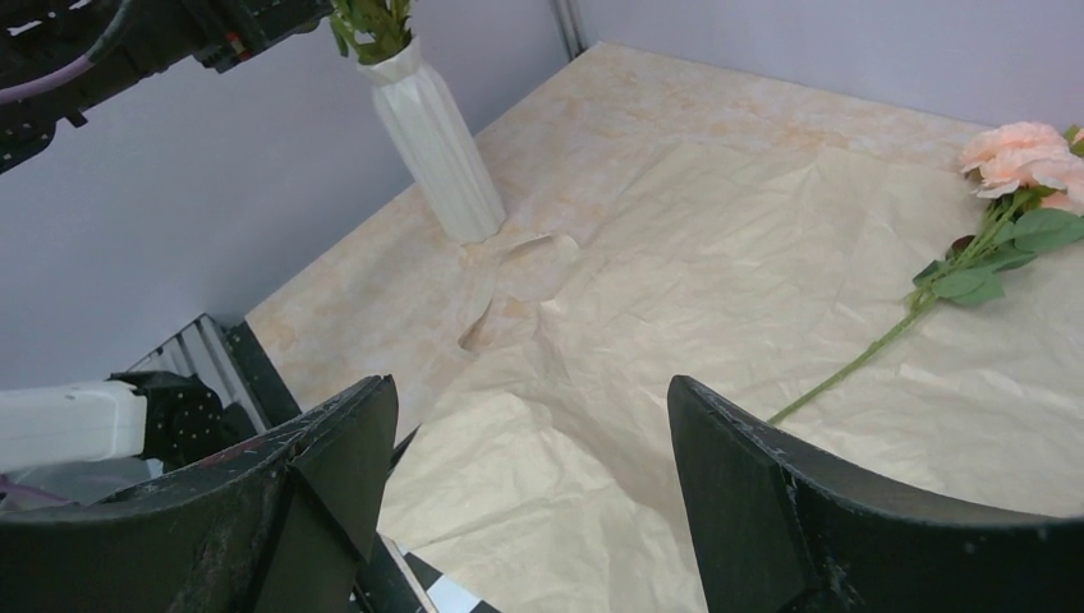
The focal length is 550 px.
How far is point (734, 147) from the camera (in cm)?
65.4
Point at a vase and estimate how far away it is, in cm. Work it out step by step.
Location: (419, 114)
Opposite edges: (404, 161), (467, 129)
Size in pixels = √((467 - 404)² + (161 - 129)²) = 71 px
True size ≈ 7.6 cm
Distance = focal length · true size / size in pixels = 550 · 7.6 / 71 = 58.9 cm
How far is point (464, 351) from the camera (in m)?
0.586
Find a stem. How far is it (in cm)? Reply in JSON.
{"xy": [927, 303], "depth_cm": 45.3}
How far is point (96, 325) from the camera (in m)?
0.698
